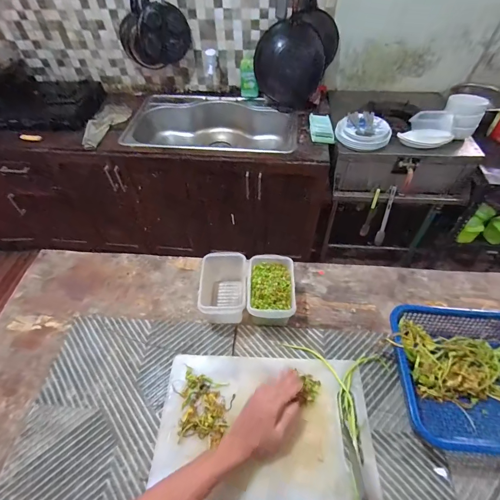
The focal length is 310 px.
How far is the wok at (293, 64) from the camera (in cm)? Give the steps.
Endpoints: (291, 19), (291, 109)
Actual size: about 44.8 cm
Apparent size = 109 - 19 = 90 px
Distance = focal length * actual size / apparent size = 310 * 44.8 / 90 = 154.3 cm
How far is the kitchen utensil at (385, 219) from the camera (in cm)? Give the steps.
Endpoints: (395, 186), (377, 246)
Actual size: about 28.2 cm
Apparent size = sqrt((395 - 377)^2 + (246 - 186)^2) = 63 px
Distance = focal length * actual size / apparent size = 310 * 28.2 / 63 = 138.8 cm
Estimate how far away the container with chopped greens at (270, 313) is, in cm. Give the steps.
Endpoints: (270, 254), (270, 325)
Actual size: about 16.9 cm
Apparent size = 325 - 254 = 71 px
Distance = focal length * actual size / apparent size = 310 * 16.9 / 71 = 73.8 cm
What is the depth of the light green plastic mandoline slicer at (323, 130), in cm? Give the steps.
Endpoints: (321, 115), (321, 143)
Actual size: about 13.7 cm
Apparent size = 143 - 115 = 28 px
Distance = focal length * actual size / apparent size = 310 * 13.7 / 28 = 151.7 cm
